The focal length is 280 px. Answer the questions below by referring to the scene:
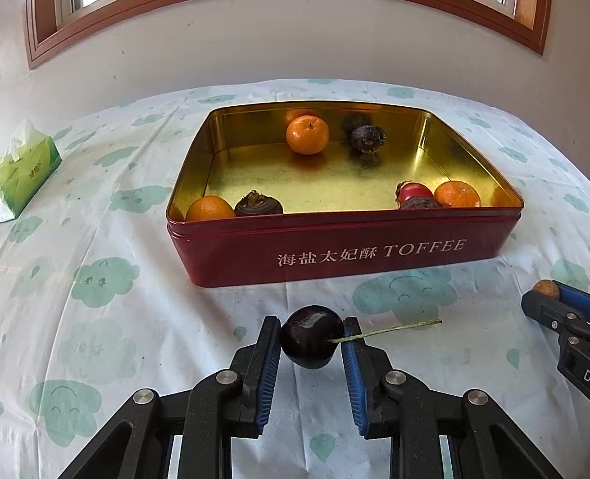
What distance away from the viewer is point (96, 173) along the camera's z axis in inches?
10.76

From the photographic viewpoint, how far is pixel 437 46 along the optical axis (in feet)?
1.665

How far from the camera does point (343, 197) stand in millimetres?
223

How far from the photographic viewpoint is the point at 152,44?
48.7 centimetres

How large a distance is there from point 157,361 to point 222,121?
22.4 centimetres

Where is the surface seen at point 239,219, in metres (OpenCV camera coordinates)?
(-0.026, -0.009, 0.130)

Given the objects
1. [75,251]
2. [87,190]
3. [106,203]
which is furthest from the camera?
[87,190]

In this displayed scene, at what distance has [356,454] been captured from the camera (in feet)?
0.313

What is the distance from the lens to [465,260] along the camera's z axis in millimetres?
173

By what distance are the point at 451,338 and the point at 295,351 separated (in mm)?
96

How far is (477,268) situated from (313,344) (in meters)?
0.142

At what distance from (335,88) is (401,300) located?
42.9 cm

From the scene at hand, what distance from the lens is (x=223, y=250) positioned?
142mm

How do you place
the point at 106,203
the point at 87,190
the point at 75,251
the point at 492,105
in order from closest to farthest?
1. the point at 75,251
2. the point at 106,203
3. the point at 87,190
4. the point at 492,105

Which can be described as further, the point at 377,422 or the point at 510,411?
the point at 510,411

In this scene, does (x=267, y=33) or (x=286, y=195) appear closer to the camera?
(x=286, y=195)

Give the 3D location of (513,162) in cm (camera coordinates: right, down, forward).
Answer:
(31.5, -11.8, 30.1)

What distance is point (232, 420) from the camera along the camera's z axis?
61 mm

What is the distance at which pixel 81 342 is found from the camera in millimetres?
130

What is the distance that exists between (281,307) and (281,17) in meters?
0.634

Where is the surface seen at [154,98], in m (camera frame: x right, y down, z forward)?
(-0.290, -0.290, 0.462)

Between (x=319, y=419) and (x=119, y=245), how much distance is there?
188mm

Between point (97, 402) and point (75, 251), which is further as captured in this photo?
point (75, 251)
